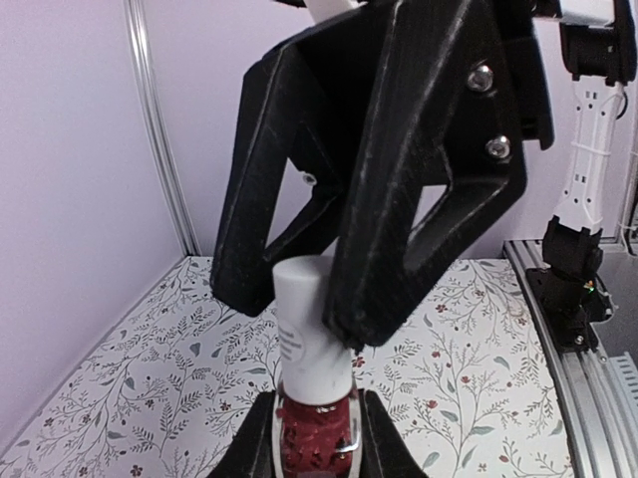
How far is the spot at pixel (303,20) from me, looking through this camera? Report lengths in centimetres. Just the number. 53.4
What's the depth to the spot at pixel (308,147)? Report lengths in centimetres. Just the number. 9.8
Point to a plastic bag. no plastic bag in view
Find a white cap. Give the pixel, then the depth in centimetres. (309,339), 6.5 cm
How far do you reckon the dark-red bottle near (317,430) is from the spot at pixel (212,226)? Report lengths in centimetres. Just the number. 76.9
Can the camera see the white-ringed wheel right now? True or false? false
